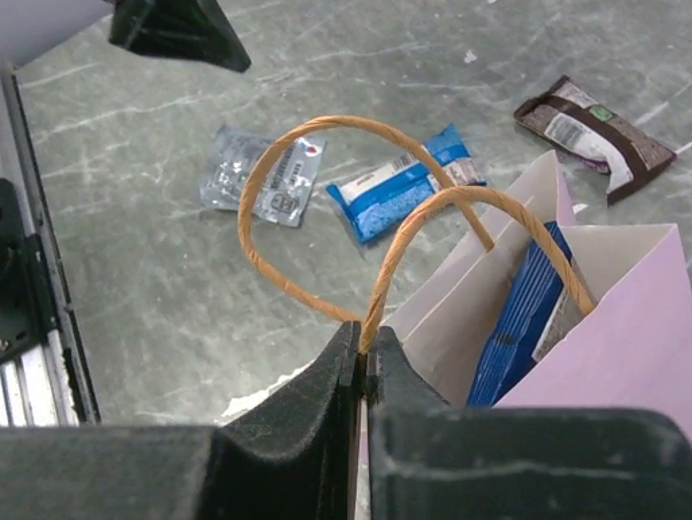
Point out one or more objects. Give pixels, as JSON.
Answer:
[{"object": "paper bag", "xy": [622, 342]}]

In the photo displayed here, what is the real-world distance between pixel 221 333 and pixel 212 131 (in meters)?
0.21

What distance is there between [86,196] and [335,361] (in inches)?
20.29

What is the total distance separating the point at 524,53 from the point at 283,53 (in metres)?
0.24

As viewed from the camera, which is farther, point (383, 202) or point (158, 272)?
point (158, 272)

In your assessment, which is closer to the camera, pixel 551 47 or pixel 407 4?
pixel 551 47

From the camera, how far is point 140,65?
602mm

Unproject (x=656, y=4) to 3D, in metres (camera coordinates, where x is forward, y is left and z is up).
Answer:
(0.443, -0.272, 0.224)

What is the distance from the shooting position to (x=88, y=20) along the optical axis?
0.68 m

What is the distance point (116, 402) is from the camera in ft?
1.50

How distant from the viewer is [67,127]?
600 mm

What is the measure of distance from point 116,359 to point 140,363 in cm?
2.6

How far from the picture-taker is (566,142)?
1.318ft

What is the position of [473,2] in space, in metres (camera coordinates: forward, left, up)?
(0.501, -0.122, 0.247)

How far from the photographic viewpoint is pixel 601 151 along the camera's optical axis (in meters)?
0.38

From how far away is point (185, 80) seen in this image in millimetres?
574

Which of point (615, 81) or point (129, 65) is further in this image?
point (129, 65)

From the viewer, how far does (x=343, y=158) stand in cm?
47.9
